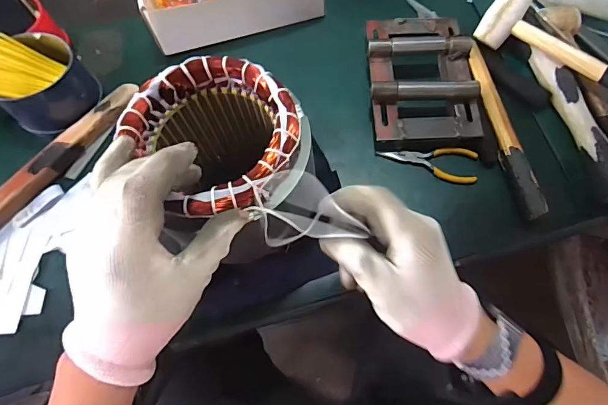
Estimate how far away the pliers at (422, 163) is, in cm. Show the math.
Edge pixels: (376, 155), (478, 155)
True size across the line of sight ≈ 12.7 cm
Size in the image = 478 - 376 = 102 px
Focal length ≈ 400 px
Depth = focal length * true size / size in the image = 400 * 12.7 / 102 = 49.8 cm
